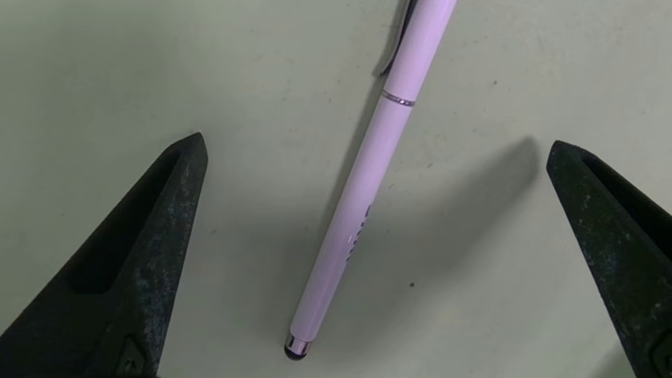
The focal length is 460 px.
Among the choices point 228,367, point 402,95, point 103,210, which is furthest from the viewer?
point 228,367

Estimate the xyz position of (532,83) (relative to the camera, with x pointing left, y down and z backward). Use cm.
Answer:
(-5.4, -2.9, -12.3)

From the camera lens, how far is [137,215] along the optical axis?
91 millimetres

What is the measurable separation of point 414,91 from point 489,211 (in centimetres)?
4.7

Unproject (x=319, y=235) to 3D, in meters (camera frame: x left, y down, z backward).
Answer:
(0.005, 0.014, -0.142)

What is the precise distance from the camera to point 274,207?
0.451 feet

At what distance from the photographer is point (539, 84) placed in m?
0.124

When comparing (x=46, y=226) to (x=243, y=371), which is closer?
(x=46, y=226)

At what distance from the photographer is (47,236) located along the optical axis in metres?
0.141

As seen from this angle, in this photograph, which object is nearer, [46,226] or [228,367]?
[46,226]

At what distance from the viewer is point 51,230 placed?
14.0cm

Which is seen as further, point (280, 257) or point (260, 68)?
point (280, 257)

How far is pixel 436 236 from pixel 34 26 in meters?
0.125

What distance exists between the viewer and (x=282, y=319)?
0.154m

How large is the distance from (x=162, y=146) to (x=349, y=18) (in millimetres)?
63

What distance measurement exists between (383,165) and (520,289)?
6.6 centimetres

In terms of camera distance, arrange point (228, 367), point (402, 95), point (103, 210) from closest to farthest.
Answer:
point (402, 95), point (103, 210), point (228, 367)

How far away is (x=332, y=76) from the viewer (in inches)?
4.82

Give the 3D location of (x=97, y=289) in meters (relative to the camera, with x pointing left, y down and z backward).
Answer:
(0.039, 0.017, -0.077)

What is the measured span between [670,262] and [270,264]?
0.104 meters

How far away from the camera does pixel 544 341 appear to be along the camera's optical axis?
15.9 cm

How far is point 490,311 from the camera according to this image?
0.504 feet

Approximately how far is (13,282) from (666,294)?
0.568 ft
